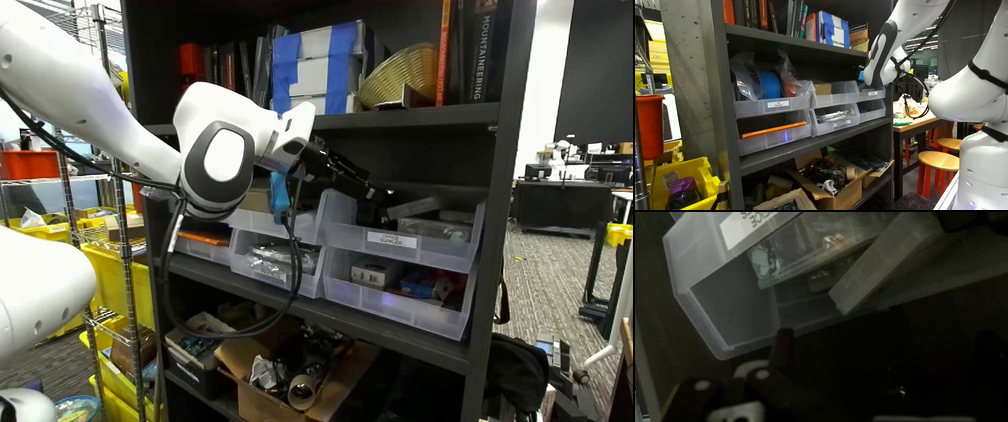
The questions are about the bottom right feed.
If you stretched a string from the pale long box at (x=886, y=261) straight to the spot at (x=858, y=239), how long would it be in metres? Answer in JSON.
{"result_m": 0.025}

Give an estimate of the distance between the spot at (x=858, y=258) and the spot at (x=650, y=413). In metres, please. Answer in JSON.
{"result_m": 0.208}

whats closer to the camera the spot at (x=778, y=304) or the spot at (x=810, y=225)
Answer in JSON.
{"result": "spot at (x=810, y=225)"}

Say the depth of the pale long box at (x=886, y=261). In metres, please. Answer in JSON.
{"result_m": 0.228}

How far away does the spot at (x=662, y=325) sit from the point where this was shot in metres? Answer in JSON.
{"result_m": 0.268}

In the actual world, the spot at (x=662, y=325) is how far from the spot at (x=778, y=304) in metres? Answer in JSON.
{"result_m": 0.106}

